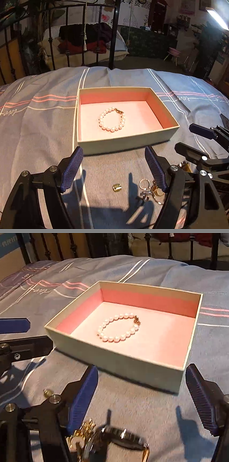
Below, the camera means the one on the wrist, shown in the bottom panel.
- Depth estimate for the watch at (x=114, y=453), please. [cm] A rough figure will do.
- around 14 centimetres
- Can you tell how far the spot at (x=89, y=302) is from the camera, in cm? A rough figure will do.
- around 30 centimetres
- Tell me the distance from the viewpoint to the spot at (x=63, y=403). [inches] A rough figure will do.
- around 3 inches
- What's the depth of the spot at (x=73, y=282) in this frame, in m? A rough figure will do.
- around 0.41 metres
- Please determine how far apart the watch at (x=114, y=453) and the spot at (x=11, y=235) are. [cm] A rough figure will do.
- around 133 centimetres
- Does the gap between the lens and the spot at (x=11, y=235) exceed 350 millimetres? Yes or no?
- yes
